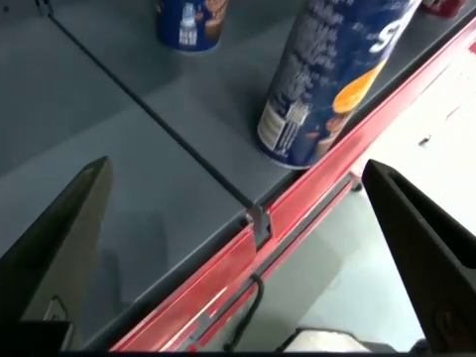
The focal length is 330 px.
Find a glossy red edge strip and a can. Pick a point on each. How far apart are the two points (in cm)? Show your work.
Glossy red edge strip: pixel (162, 331), depth ≈ 21.0 cm
Can: pixel (347, 31), depth ≈ 17.6 cm
Difference in the image plane ≈ 20.6 cm
Depth difference = 21.0 - 17.6 = 3.4 cm
Total distance = sqrt(difference in the image plane^2 + depth difference^2) = sqrt(20.6^2 + 3.4^2) = 20.9 cm
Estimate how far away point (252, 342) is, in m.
1.053
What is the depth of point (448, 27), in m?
0.422
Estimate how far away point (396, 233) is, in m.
0.107
